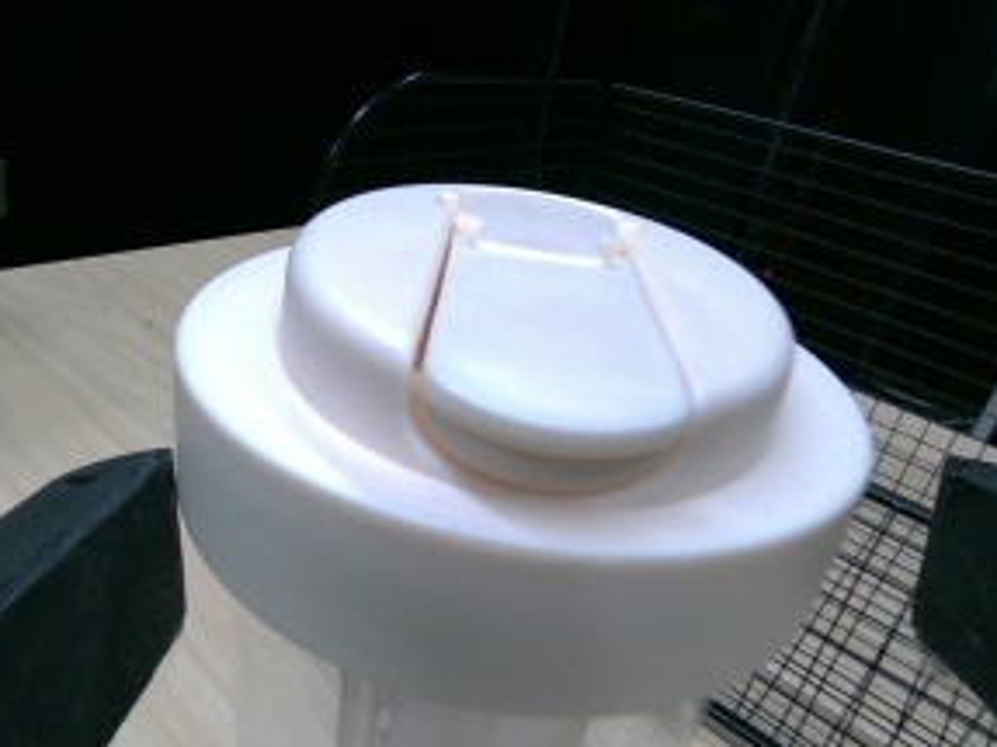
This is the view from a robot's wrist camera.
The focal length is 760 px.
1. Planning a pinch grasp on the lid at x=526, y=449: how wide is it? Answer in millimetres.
70 millimetres
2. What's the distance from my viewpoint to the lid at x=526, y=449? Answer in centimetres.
6.6 centimetres
